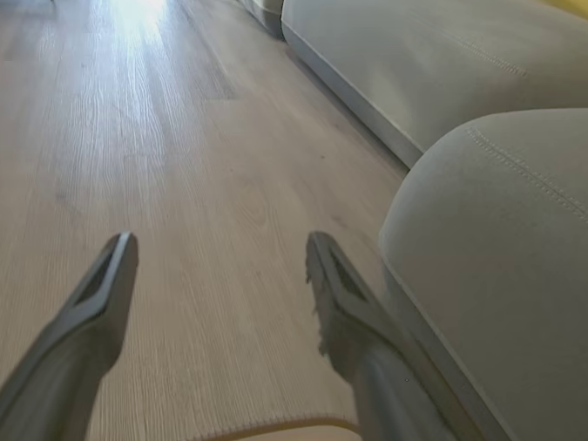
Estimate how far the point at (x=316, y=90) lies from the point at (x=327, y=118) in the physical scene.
About 19.2 centimetres, straight-line.
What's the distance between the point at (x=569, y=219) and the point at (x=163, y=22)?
~173.7 centimetres
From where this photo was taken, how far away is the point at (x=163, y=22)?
It's 171.3 centimetres away.
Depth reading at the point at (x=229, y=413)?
About 54.0 centimetres.
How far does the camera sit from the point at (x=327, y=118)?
It's about 124.4 centimetres away.
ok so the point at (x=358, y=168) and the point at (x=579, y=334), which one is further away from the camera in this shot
I think the point at (x=358, y=168).
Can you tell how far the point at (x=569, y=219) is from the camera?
I'd estimate 42.6 centimetres.
